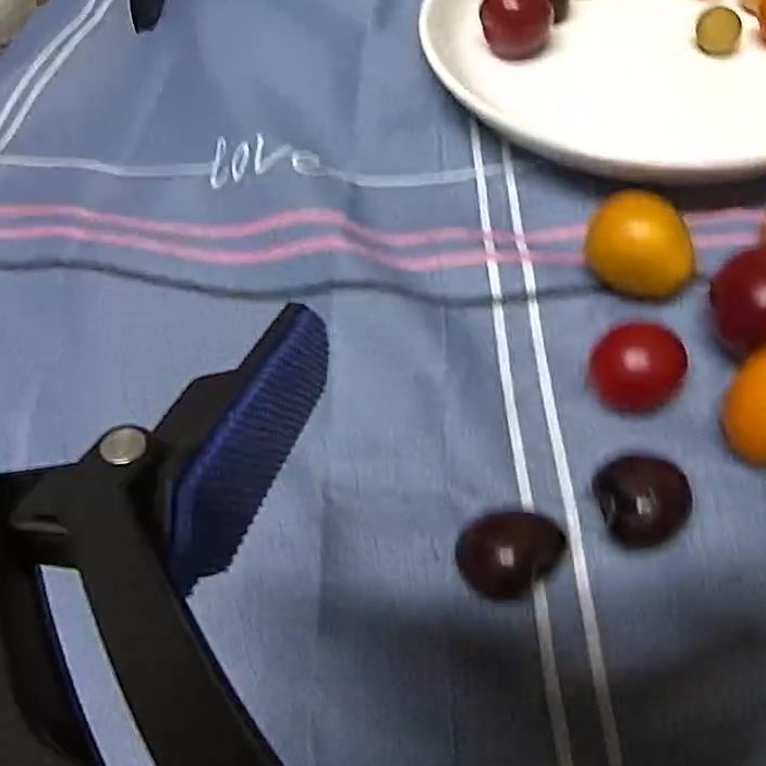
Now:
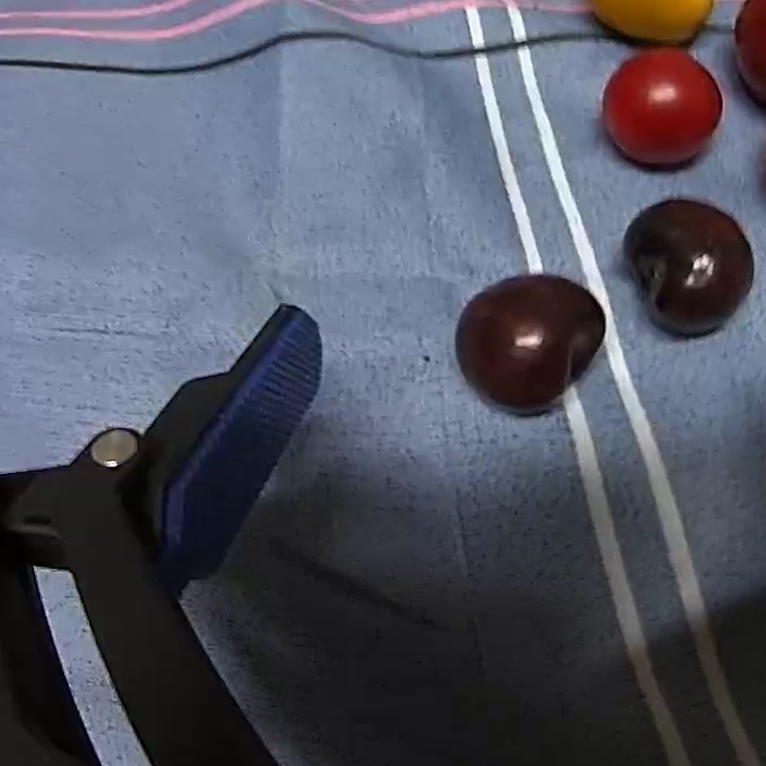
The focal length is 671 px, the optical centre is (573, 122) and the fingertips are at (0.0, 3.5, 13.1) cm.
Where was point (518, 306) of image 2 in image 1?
[498, 535]
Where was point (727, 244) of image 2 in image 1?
[669, 491]
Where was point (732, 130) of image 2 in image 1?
[699, 378]
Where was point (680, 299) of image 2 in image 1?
[628, 528]
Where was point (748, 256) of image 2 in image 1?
[688, 497]
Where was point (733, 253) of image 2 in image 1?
[675, 496]
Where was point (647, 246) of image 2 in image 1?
[606, 488]
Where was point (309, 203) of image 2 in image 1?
[353, 426]
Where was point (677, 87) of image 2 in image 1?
[647, 353]
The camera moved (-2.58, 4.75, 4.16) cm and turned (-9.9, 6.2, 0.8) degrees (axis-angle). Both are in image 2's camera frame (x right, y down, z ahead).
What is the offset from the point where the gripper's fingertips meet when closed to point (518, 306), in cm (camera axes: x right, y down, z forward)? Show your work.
Same point in image 1: (498, 535)
Lens distortion: too large to triangulate
Estimated depth ≈ 12.9 cm
Right of the camera ≈ -1.1 cm
Down from the camera ≈ 3.7 cm
Offset = (right, down, depth) - fingertips = (-1.1, 3.7, 12.9) - (0.0, 3.5, 13.1) = (-1.1, 0.2, -0.2) cm
Would the fingertips close on that exact spot? yes
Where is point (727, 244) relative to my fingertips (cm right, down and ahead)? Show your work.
Same point in image 1: (669, 491)
Lens distortion: too large to triangulate
Estimated depth ≈ 14.6 cm
Right of the camera ≈ 3.5 cm
Down from the camera ≈ 2.7 cm
Offset = (right, down, depth) - fingertips = (3.5, 2.7, 14.6) - (0.0, 3.5, 13.1) = (3.5, -0.8, 1.5) cm
Would the fingertips close on that exact spot? no
